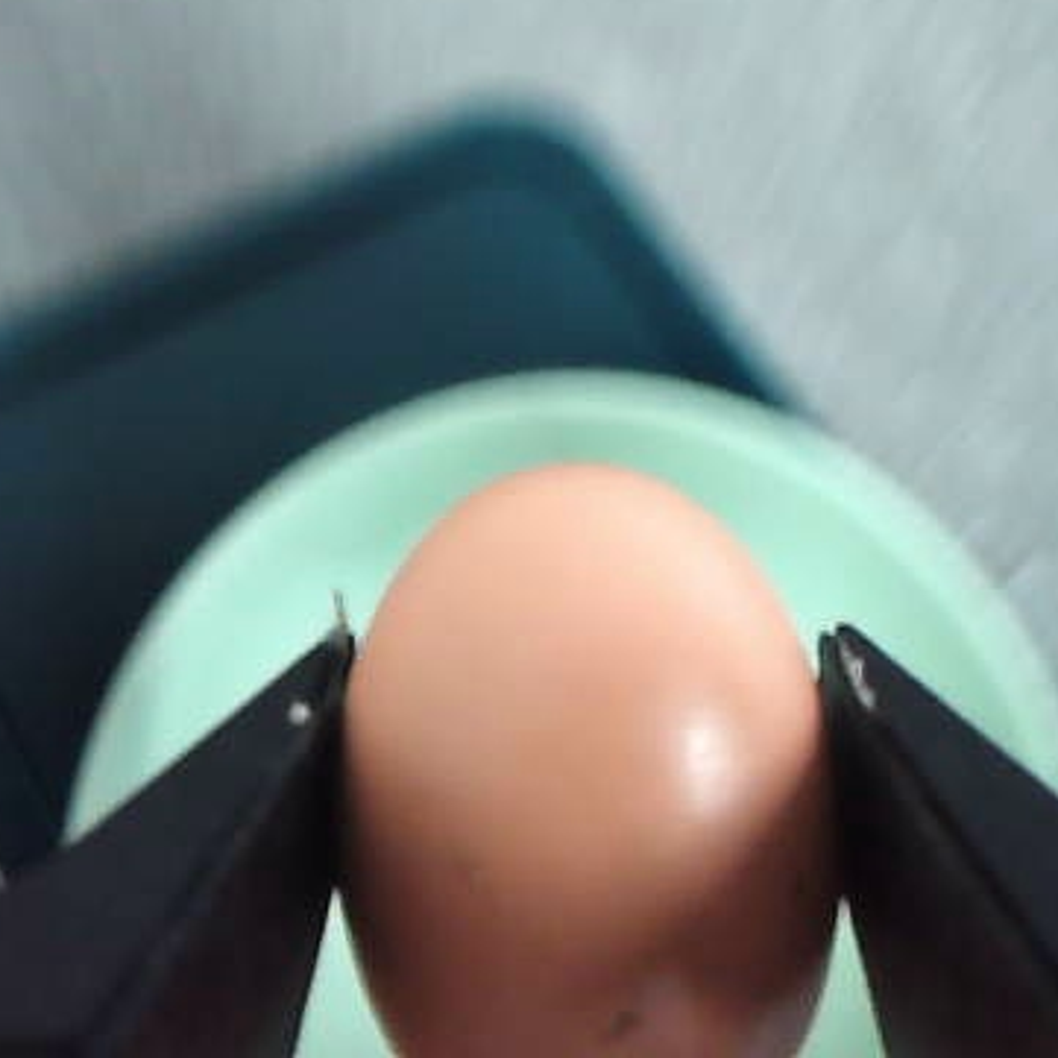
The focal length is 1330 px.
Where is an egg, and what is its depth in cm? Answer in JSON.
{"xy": [593, 854], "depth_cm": 9.6}
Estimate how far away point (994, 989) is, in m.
0.083
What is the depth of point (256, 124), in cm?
29.3
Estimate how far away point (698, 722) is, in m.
0.101
